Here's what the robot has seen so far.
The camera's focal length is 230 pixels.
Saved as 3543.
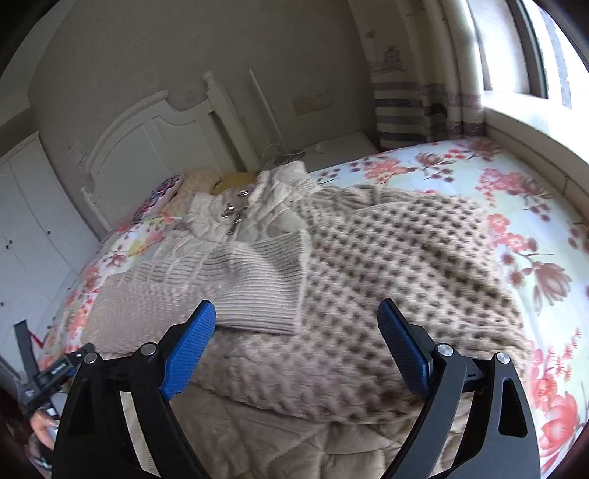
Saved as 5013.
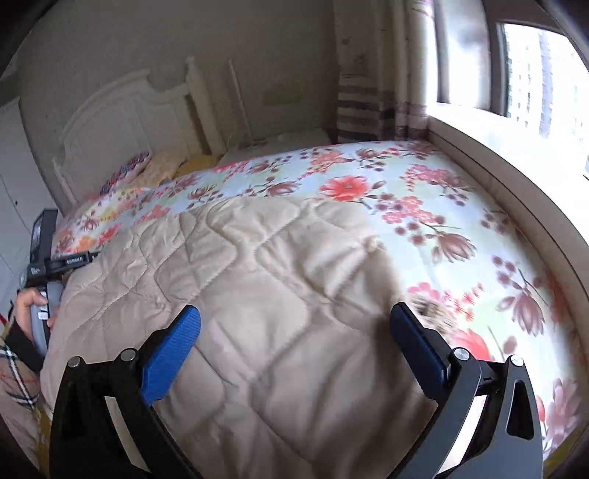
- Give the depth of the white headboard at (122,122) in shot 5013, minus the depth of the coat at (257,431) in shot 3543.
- 787 millimetres
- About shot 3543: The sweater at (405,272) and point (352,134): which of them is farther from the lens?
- point (352,134)
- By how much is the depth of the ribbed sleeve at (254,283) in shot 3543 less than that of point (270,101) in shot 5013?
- 771 millimetres
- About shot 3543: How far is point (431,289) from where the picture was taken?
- 124 millimetres
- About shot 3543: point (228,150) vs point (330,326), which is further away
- point (228,150)
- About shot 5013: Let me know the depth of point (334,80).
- 887 millimetres
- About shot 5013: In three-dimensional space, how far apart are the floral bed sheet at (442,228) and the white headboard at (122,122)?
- 1521 millimetres
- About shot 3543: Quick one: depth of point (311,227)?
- 231 millimetres
